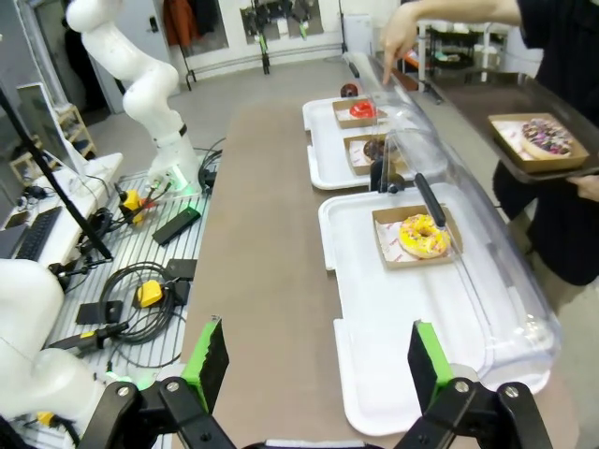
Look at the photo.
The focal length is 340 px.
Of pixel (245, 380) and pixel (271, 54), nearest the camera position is pixel (245, 380).
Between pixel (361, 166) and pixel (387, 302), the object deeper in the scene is pixel (361, 166).
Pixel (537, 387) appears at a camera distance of 13.9 inches.
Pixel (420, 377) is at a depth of 4.4 inches.
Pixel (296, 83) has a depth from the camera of 134.3 inches.
